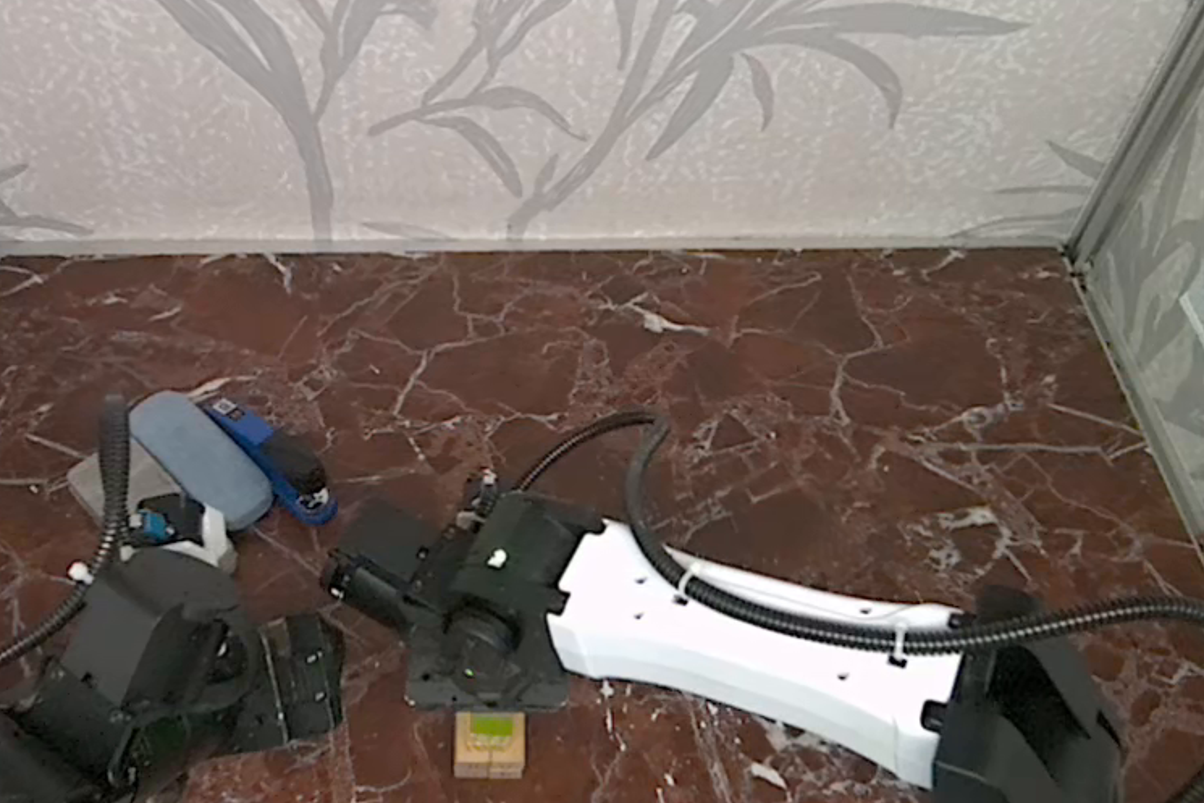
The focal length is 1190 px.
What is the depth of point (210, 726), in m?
0.622
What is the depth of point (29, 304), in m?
1.204
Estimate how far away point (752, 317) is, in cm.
119.2
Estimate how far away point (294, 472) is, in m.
1.010
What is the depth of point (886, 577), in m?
1.003
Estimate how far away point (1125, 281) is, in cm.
123.4
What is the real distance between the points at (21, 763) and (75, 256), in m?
0.816
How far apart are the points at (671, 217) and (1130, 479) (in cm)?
49.9
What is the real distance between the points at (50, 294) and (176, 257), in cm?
13.1
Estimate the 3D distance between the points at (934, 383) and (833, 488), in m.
0.171
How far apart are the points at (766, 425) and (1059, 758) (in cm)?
60.4
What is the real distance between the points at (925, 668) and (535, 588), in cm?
17.5
